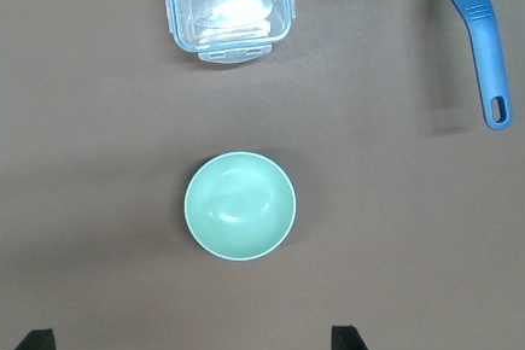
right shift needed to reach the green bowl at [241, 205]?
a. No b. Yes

b

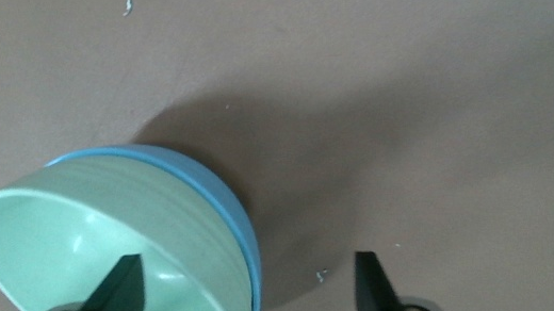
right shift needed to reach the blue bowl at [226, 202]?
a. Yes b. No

b

